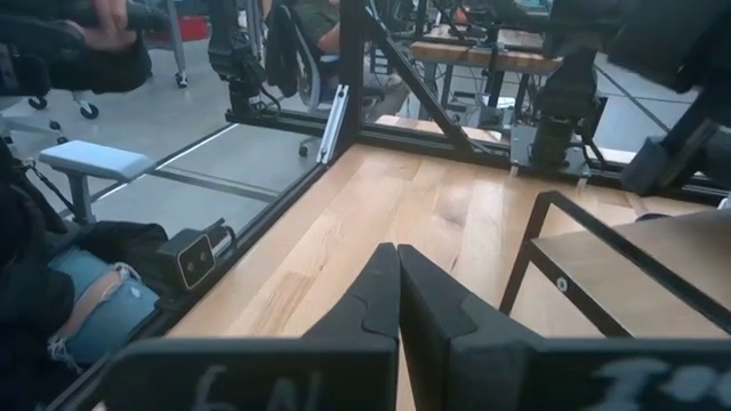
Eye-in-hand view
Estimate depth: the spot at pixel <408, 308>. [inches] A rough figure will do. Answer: I'd say 3 in.
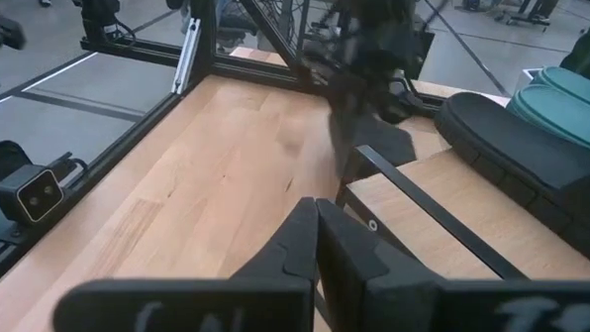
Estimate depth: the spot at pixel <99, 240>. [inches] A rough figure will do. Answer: I'd say 13 in.
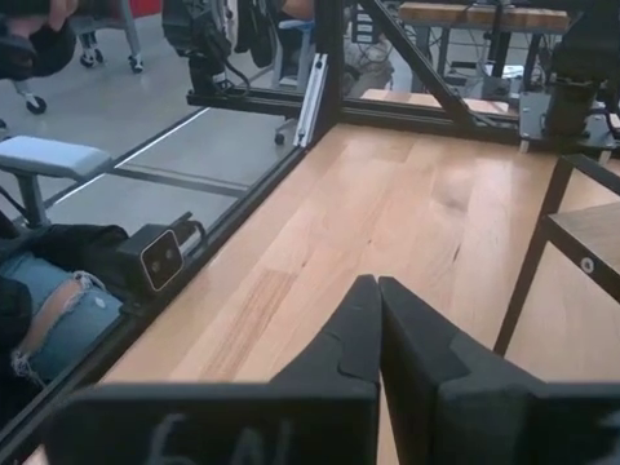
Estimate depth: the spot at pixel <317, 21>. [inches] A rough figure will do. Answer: I'd say 24 in.
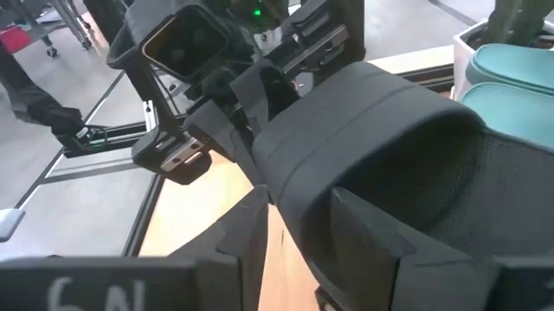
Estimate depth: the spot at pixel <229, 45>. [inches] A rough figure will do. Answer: I'd say 7 in.
